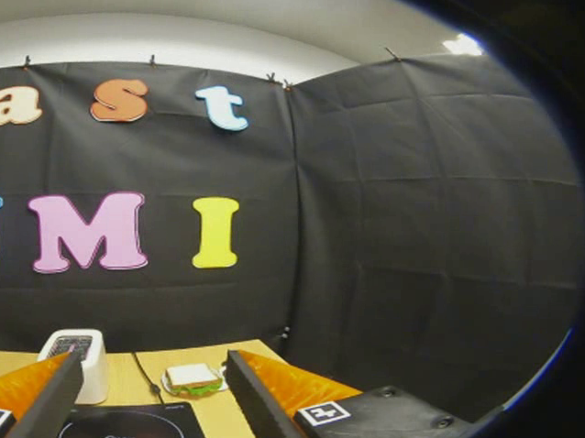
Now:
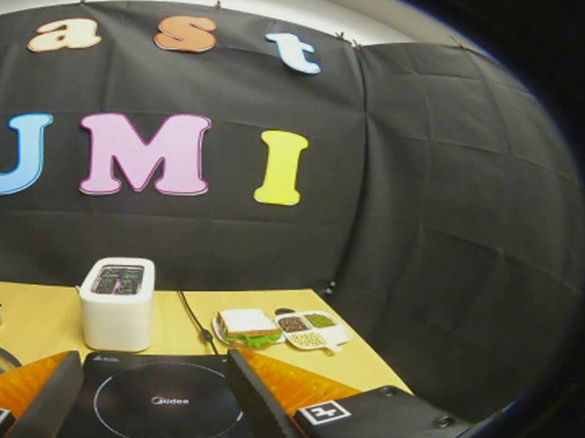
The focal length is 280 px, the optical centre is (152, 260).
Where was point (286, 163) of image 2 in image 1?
[219, 228]
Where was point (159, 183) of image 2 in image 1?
[103, 260]
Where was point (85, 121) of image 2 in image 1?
[32, 204]
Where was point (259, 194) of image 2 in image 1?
[197, 260]
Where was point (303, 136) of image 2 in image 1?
[233, 198]
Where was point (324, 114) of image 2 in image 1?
[253, 171]
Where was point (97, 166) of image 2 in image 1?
[46, 247]
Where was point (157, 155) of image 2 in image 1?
[98, 234]
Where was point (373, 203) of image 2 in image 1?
[315, 247]
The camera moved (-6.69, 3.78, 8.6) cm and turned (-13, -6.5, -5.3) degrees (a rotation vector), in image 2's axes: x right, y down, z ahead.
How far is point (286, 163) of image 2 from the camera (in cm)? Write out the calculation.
Match in image 1: (219, 228)
Lens distortion: too large to triangulate
Estimated depth: about 68.9 cm
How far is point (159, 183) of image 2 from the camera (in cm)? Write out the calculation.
Match in image 1: (103, 260)
Lens distortion: too large to triangulate
Estimated depth: about 72.3 cm
